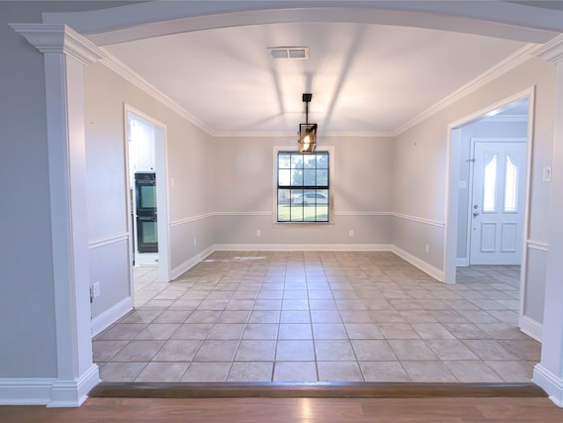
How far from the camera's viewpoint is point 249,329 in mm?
2597

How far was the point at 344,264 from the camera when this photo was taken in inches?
191

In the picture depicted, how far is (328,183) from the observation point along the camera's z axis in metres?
6.00

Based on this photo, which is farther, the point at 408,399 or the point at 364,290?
the point at 364,290

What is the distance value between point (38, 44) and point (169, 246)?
281 cm

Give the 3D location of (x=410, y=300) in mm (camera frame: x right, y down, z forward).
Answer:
(1486, 1026, 3222)

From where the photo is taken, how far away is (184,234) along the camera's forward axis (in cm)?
454

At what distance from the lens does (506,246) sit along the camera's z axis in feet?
15.5

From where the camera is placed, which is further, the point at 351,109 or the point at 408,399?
the point at 351,109

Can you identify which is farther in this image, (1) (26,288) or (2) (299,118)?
(2) (299,118)

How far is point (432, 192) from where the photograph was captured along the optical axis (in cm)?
419

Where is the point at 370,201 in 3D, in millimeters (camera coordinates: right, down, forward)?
(1883, -206, 5923)

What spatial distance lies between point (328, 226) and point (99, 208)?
4292mm

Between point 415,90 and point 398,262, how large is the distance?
2.93 meters

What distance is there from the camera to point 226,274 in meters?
4.35

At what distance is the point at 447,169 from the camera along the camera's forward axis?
147 inches

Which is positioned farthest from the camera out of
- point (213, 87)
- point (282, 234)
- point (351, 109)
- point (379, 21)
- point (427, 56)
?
point (282, 234)

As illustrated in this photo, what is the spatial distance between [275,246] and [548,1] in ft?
17.1

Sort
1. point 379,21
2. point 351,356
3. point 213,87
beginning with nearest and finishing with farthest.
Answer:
point 379,21
point 351,356
point 213,87

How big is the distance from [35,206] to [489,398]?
2868 millimetres

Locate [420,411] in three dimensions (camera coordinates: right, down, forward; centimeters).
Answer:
(79, 113, 158)

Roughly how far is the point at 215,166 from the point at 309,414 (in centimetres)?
510

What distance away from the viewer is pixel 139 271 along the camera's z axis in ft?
15.2
